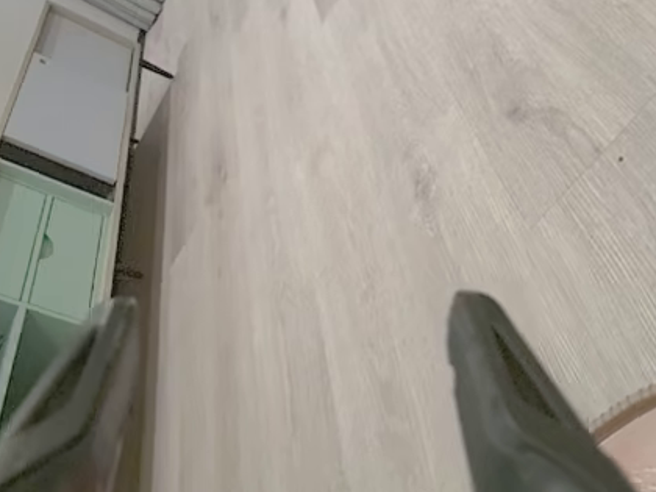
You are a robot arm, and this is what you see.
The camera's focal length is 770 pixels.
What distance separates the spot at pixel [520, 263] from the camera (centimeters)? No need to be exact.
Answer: 84 centimeters or so.
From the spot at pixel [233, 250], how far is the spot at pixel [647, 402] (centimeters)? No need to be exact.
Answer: approx 124 centimeters
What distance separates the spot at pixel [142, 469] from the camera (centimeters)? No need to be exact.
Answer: I'd estimate 168 centimeters.
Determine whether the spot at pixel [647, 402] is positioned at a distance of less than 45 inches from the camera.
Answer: Yes.
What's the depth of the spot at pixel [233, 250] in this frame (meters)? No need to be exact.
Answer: Around 1.64 meters.
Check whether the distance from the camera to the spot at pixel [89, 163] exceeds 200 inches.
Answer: No.
